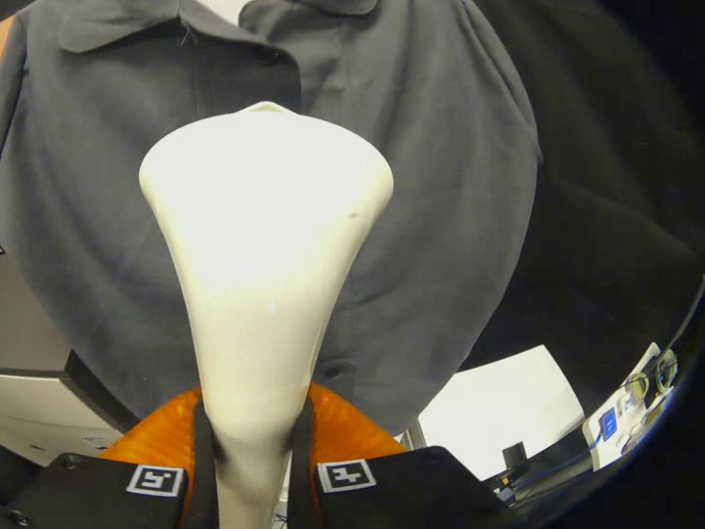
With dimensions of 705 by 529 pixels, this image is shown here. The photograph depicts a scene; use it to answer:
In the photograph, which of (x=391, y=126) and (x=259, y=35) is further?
(x=391, y=126)

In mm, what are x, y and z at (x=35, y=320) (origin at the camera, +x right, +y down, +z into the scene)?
(-360, 89, 223)

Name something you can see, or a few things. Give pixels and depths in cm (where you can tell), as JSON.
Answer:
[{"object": "grey collared shirt", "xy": [419, 184], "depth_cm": 22.6}, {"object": "white panel", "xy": [498, 410]}, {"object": "white garment steamer", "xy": [263, 223], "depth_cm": 10.0}]

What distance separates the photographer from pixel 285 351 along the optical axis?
0.106 meters

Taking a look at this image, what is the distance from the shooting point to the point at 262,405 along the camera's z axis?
10.2 cm

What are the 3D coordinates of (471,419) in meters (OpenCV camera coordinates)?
(0.386, 0.496, 0.744)

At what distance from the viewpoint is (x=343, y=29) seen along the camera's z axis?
153 mm

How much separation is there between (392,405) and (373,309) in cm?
18.5

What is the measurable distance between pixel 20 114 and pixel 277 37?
18.9 centimetres

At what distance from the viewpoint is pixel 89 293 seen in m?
0.176

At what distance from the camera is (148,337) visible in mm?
210

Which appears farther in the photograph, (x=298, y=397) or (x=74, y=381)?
(x=74, y=381)

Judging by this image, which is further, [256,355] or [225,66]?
[225,66]

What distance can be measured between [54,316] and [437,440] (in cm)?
87.7

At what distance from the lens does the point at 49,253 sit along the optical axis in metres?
0.144

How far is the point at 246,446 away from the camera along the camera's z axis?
99 mm

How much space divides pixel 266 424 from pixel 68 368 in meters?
0.262

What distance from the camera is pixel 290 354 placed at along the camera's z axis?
108mm
